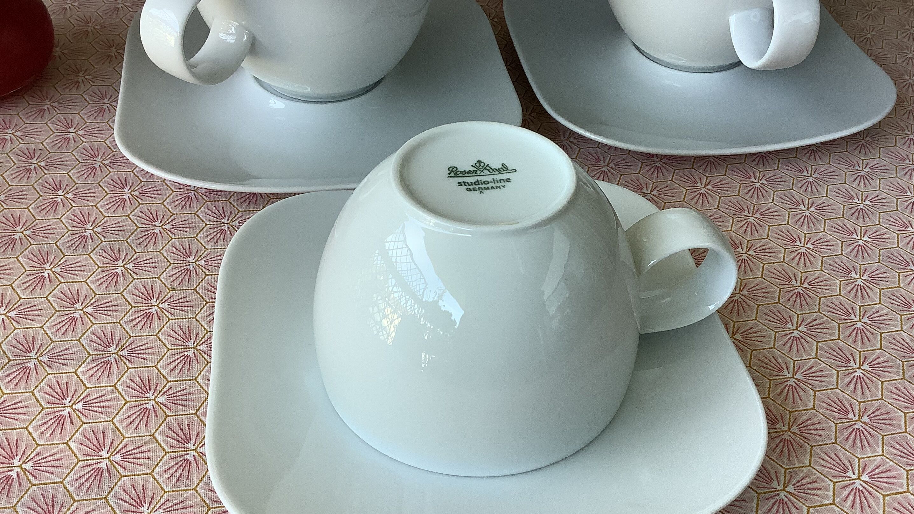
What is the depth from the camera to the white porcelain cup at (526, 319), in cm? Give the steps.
Opposite edges: (313, 295), (731, 292)
Real size across the line of sight ≈ 11.1 cm
Apparent size = √((731 - 313)² + (295 - 292)²) = 418 px
Focal length ≈ 930 px
Distance = focal length × real size / apparent size = 930 × 11.1 / 418 = 24.7 cm
